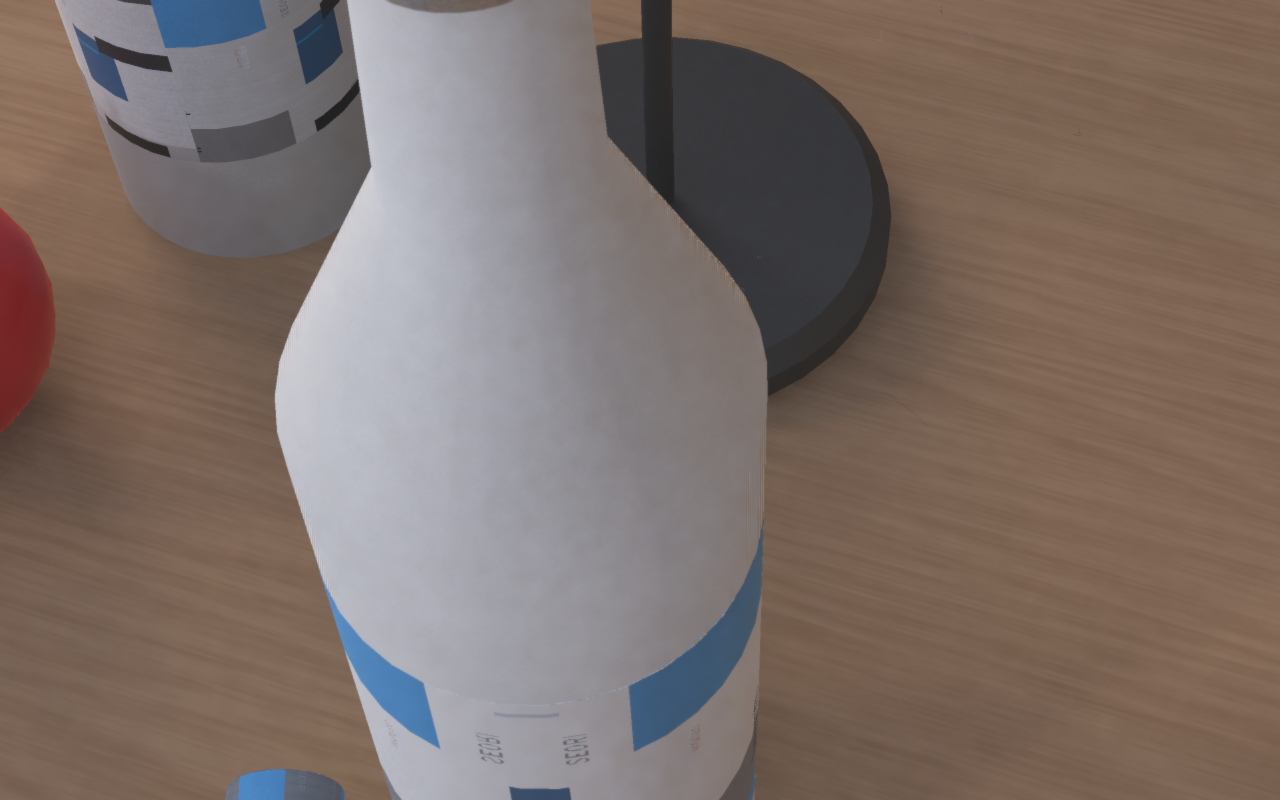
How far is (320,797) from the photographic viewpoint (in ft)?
1.578

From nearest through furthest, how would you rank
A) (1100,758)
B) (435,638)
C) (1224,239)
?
(435,638) < (1100,758) < (1224,239)

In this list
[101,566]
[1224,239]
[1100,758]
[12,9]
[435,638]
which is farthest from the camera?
[12,9]

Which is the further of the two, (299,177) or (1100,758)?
(299,177)

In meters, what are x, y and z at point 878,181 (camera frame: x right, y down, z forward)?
(0.062, -0.057, 0.577)

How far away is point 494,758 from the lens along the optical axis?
37.0cm

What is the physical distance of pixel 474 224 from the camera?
0.283 meters

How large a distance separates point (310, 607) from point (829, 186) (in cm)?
17.1

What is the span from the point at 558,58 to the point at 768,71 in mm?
336

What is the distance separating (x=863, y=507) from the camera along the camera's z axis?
54.2 centimetres

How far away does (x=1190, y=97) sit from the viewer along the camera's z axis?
0.609m

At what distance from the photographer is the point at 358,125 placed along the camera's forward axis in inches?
22.60

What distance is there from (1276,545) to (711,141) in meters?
0.176

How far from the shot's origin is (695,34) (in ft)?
2.058

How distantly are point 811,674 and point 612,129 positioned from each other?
15.9 centimetres

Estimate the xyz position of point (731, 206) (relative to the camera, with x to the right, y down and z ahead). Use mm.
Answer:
(24, -50, 571)

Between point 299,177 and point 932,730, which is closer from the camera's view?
point 932,730

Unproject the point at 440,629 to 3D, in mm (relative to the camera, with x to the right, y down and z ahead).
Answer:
(-30, 35, 334)

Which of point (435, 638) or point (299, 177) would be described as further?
point (299, 177)

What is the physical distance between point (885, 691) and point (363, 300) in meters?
0.245

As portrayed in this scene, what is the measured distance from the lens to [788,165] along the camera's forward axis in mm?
577

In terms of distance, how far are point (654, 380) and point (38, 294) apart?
0.879 ft

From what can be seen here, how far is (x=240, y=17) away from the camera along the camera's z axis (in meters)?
0.516
